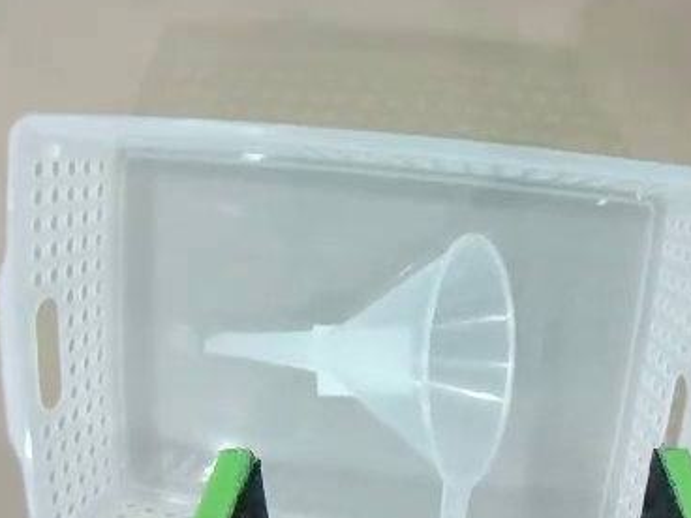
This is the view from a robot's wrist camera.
the funnel at (430, 346) distance from lens (cm): 31.5
distance from camera to the spot at pixel (414, 107) (cm): 30.3
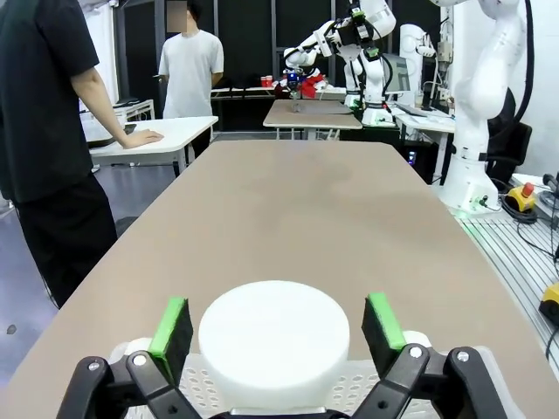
the spot at pixel (175, 344) distance from lens (cm): 11.1
distance from camera to the spot at pixel (546, 201) (cm): 78.7
